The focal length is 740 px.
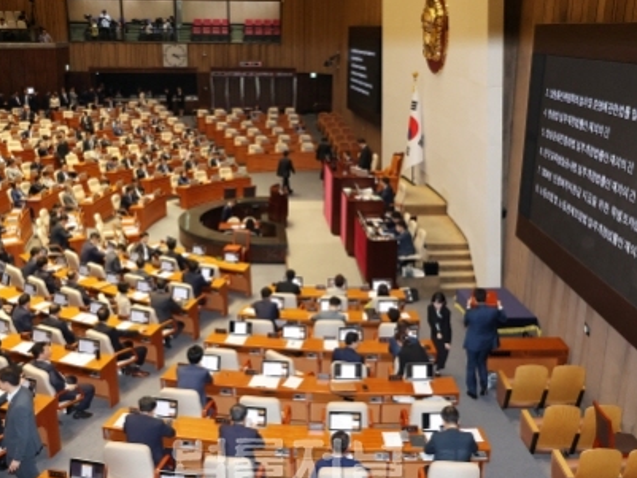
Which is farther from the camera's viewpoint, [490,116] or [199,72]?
[199,72]

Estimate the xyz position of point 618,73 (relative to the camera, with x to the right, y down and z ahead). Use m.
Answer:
(3.38, -1.86, 8.48)

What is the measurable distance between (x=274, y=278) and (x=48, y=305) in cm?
527

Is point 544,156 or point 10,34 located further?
point 10,34

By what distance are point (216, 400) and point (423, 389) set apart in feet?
8.60

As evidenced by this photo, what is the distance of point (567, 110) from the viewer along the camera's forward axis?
9.93 m

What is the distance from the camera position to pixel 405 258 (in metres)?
14.9

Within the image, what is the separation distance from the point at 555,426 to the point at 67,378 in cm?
625

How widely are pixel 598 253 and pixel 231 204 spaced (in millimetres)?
11947

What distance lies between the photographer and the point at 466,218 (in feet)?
51.2

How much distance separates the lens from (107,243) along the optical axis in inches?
591

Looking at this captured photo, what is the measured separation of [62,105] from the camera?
31372mm

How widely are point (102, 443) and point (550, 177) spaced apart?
702cm

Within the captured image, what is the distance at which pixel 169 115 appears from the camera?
31.6m

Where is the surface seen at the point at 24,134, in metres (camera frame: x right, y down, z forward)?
(-10.20, -3.64, 25.29)

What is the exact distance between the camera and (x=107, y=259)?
44.4 feet

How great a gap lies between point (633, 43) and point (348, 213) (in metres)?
9.24

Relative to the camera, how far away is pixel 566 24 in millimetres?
10142

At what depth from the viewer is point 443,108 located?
17.2 meters

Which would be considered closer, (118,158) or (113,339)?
(113,339)

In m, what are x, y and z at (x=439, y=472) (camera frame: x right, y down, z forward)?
(1.10, 2.13, 6.77)

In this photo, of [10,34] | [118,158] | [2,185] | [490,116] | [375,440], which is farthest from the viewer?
[10,34]

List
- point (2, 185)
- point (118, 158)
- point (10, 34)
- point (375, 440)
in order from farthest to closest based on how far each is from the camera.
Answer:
point (10, 34), point (118, 158), point (2, 185), point (375, 440)
